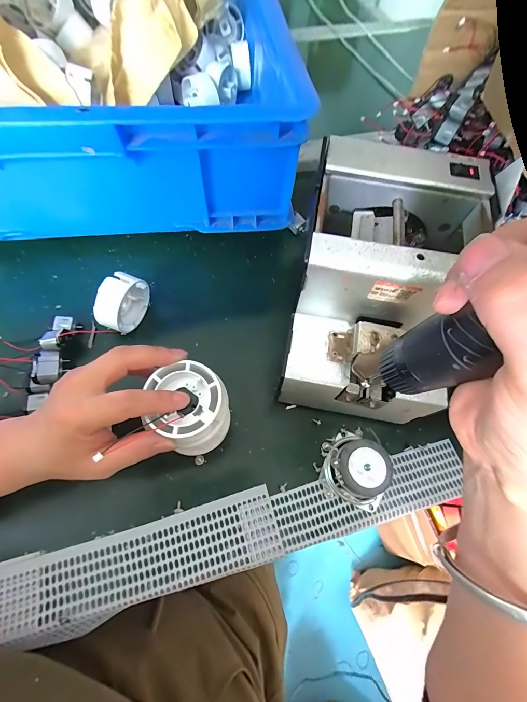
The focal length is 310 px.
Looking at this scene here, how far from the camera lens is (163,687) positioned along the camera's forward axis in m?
0.250

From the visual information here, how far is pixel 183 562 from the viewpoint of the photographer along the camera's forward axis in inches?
9.65

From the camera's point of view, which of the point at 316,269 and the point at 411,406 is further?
the point at 411,406

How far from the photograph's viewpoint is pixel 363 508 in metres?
0.268

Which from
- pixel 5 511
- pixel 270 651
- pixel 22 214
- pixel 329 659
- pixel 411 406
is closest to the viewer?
pixel 411 406

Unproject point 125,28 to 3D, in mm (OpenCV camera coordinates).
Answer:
(-153, -359, 342)

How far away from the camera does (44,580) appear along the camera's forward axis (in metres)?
0.235

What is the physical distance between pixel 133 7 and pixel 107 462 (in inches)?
17.75

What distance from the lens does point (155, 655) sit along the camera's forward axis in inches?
10.43

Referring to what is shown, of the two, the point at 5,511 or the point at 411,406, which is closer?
the point at 411,406

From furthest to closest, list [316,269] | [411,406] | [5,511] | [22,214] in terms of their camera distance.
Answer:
[22,214] > [5,511] > [411,406] > [316,269]

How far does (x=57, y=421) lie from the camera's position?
0.187 meters

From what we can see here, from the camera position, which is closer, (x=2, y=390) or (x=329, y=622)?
(x=2, y=390)

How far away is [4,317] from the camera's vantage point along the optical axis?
1.020 feet

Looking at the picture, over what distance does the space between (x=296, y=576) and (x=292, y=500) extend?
2.451 ft

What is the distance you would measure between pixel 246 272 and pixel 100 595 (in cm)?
32.1

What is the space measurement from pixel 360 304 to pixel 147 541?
249 mm

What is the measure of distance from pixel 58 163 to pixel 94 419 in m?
0.216

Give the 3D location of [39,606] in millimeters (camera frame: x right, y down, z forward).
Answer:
(-164, 187, 228)

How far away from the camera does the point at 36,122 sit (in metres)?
0.212

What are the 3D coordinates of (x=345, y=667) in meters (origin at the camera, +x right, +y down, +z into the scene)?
(0.193, 0.743, 0.733)

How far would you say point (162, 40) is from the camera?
1.341 ft

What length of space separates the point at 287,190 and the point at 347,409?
21.6cm
